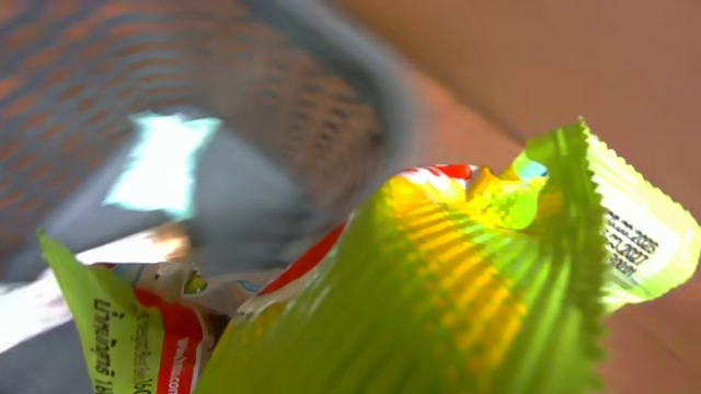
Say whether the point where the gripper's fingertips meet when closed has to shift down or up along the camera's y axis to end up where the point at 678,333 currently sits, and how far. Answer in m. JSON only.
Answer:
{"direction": "down", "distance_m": 0.189}

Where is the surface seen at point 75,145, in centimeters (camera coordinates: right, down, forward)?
(-27.0, -5.2, 34.3)

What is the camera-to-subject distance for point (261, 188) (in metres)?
0.442

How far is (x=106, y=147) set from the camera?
0.375 meters

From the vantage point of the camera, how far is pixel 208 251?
1.353ft

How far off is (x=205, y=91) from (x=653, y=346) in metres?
0.766

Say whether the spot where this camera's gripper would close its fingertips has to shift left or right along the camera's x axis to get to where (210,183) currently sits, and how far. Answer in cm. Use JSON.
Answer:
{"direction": "left", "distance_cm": 17.0}

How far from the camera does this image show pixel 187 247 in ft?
1.336

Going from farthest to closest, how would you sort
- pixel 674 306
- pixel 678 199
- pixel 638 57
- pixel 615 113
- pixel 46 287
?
pixel 674 306
pixel 678 199
pixel 615 113
pixel 638 57
pixel 46 287

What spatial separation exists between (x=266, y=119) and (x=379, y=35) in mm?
265

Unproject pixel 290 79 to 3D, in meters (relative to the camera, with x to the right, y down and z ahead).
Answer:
(-0.076, -0.148, 0.441)

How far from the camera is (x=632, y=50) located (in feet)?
1.365

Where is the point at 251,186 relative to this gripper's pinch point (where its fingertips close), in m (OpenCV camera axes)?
(-0.123, -0.048, 0.345)

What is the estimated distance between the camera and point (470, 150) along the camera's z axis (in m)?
0.567

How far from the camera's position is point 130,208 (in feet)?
1.318

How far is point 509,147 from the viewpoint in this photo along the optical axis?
1.923 ft

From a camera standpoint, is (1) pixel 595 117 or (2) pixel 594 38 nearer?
(2) pixel 594 38

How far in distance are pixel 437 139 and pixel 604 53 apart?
233 mm

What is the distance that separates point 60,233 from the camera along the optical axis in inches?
14.89

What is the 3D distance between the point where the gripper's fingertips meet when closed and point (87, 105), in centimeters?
38.0

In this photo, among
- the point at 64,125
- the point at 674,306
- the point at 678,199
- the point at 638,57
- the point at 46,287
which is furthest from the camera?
the point at 674,306

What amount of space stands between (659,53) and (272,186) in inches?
18.82

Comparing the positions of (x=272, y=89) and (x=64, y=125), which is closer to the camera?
(x=64, y=125)

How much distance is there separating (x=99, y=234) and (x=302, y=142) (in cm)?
24.9

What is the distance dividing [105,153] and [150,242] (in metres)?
0.106

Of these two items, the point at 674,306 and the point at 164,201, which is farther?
the point at 674,306

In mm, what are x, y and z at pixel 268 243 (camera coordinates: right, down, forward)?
(-100, 55, 429)
